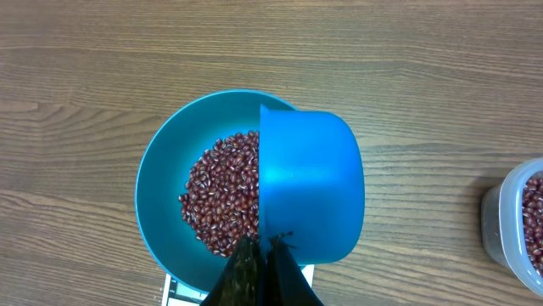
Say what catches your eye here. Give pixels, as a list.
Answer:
- bright blue scoop (309,186)

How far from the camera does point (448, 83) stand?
325mm

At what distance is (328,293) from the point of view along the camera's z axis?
288 mm

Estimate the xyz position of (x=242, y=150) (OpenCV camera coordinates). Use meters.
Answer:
(-0.027, -0.001, 0.280)

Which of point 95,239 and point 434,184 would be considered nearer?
point 434,184

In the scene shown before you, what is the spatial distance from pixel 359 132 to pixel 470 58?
16.4 cm

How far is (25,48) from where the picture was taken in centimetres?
40.8

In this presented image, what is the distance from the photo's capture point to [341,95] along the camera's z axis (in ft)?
1.103

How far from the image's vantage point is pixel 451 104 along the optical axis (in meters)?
0.319

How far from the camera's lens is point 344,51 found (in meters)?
0.349

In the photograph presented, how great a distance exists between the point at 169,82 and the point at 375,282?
34.5 centimetres

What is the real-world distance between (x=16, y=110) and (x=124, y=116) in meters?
0.165

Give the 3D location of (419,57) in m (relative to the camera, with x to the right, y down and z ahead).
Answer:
(0.185, -0.116, 0.337)

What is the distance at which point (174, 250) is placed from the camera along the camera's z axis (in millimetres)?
238

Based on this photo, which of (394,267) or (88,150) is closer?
(394,267)

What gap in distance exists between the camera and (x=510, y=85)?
0.316 metres

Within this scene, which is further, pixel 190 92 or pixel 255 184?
pixel 190 92

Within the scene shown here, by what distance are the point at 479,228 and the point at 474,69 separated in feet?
0.605
